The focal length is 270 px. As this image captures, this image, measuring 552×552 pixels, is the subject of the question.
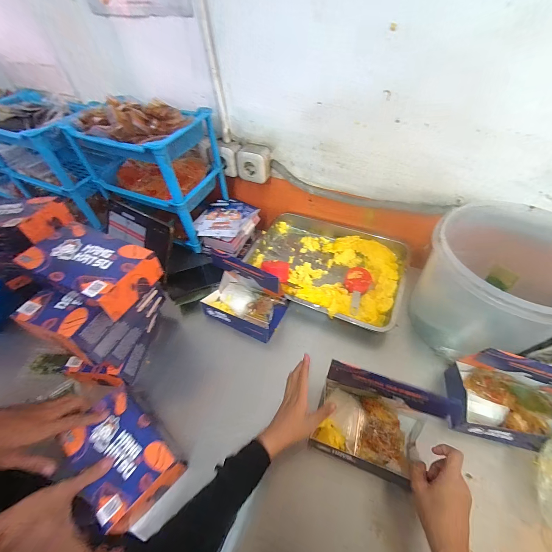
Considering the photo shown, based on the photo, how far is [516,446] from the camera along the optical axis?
0.455m

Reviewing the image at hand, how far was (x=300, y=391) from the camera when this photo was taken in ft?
1.414

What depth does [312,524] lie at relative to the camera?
1.396 feet

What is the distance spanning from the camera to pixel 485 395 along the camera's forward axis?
18.28 inches

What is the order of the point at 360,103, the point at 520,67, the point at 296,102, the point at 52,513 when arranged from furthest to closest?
the point at 296,102
the point at 360,103
the point at 520,67
the point at 52,513

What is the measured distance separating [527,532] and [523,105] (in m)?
0.661

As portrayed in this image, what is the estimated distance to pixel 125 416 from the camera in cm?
45.7

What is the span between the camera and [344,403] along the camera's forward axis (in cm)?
47.4

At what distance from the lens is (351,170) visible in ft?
2.115

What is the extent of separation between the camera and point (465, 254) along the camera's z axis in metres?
0.606

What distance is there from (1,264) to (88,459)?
41.3 cm

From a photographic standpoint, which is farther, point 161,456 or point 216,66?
point 216,66

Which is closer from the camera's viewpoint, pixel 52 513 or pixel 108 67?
pixel 52 513

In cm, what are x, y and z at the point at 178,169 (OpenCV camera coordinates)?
(-24.2, -26.4, 66.3)

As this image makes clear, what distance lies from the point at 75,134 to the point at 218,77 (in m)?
0.349

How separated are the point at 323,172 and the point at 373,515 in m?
0.688

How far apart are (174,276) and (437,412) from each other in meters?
0.690

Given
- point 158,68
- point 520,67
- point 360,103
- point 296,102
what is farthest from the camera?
point 158,68

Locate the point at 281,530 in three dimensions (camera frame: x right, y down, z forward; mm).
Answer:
(9, 404, 423)

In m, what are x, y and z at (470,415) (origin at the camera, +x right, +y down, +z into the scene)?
(0.327, 0.235, 0.447)

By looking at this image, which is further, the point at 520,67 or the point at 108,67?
the point at 108,67

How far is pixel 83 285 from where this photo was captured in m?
0.371

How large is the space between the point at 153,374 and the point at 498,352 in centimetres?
70.4
